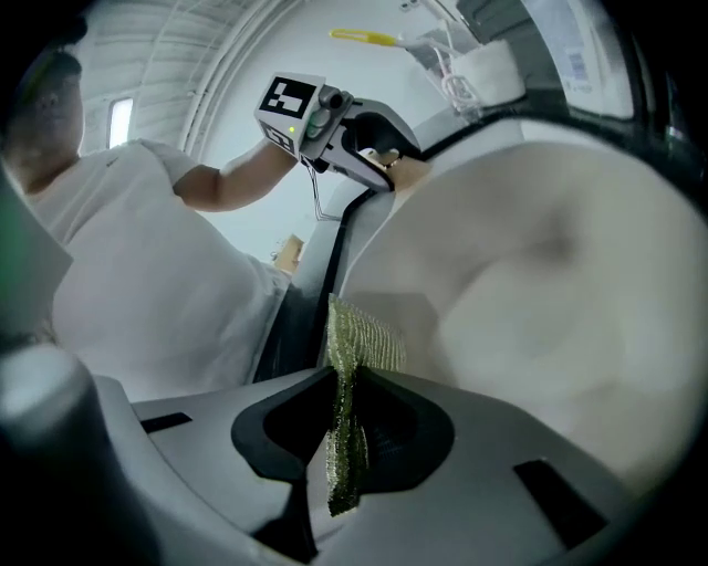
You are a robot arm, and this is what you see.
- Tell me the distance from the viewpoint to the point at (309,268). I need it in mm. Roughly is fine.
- 224 mm
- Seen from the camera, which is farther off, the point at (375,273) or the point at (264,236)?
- the point at (264,236)
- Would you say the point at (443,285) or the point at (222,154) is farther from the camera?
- the point at (222,154)
